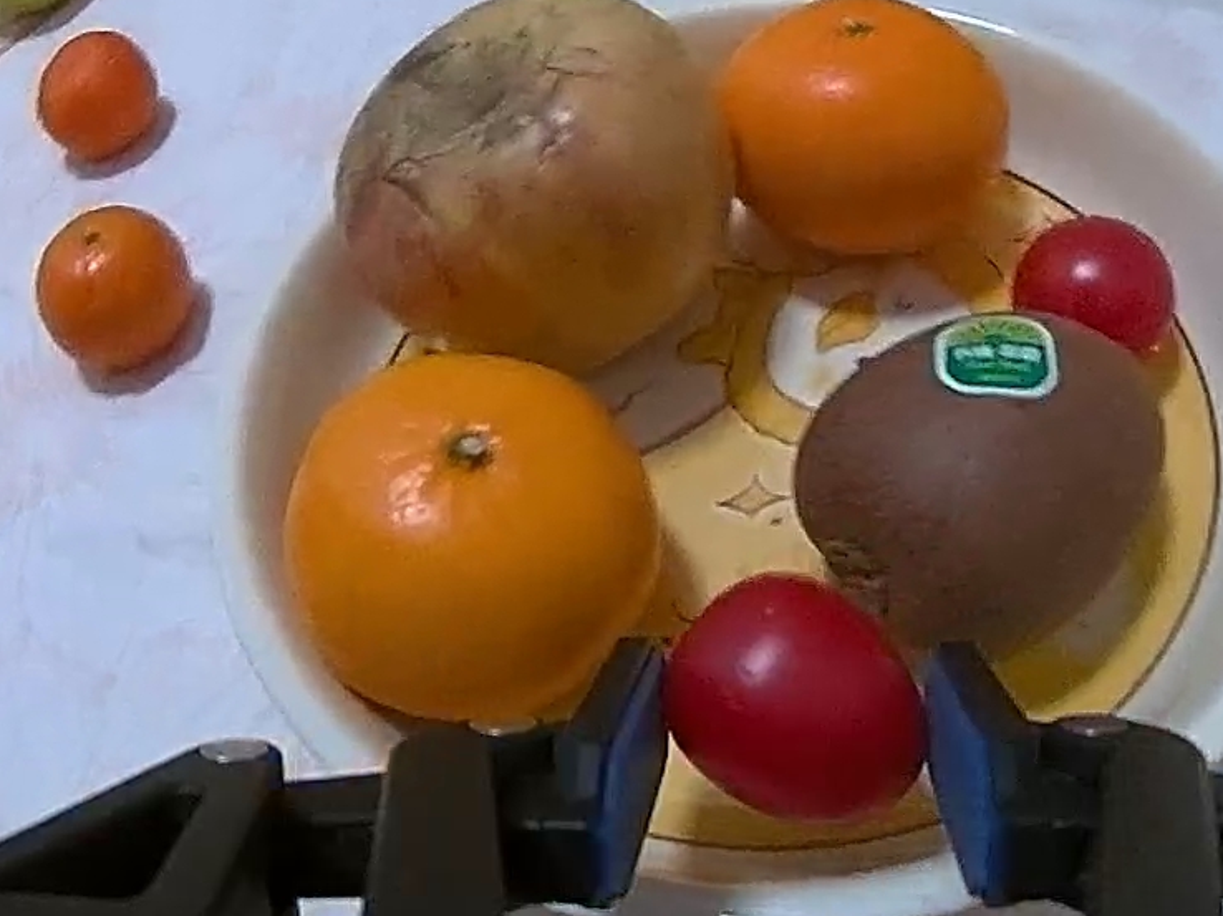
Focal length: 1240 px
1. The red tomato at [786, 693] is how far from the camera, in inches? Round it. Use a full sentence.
Relative to the camera, the red tomato at [786, 693] sits at a depth of 5 in.
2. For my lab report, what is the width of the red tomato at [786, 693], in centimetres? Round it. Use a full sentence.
The span of the red tomato at [786, 693] from edge to edge is 3 cm.
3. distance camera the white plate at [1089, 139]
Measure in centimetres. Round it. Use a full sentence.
The white plate at [1089, 139] is at a depth of 26 cm.
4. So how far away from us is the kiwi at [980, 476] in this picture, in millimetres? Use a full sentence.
The camera is separated from the kiwi at [980, 476] by 181 mm.
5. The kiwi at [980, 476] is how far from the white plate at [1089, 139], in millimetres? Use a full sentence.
The distance separating the white plate at [1089, 139] and the kiwi at [980, 476] is roughly 106 mm.
